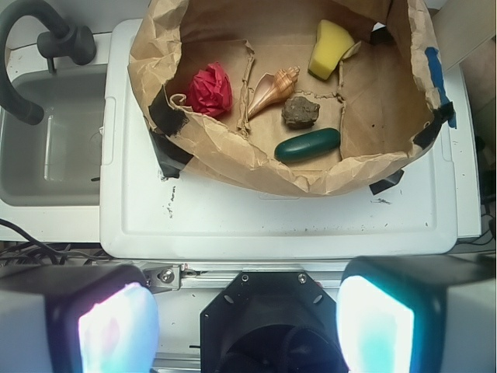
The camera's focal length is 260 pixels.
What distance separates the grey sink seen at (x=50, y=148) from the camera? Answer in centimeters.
38.7 cm
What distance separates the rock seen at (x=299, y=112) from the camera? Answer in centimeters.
26.1 cm
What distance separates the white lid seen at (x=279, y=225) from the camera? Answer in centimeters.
28.3 cm
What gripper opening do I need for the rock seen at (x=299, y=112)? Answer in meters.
0.037 m
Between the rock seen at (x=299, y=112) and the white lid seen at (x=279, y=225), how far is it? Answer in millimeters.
122 mm
